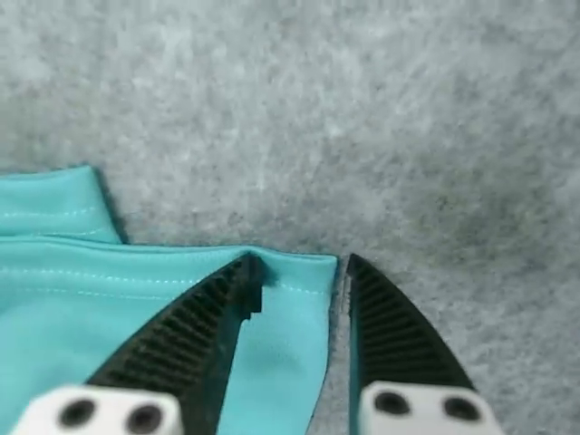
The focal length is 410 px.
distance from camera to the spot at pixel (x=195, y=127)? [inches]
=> 3.9 inches.
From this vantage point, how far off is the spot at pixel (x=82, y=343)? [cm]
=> 12.6 centimeters.
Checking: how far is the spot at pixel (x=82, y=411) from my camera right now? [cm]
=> 7.4 centimeters.
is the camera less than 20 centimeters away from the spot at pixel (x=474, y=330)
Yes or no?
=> Yes.
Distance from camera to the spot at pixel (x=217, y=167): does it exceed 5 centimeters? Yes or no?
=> Yes.
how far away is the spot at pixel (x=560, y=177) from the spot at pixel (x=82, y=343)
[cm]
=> 14.0 centimeters.
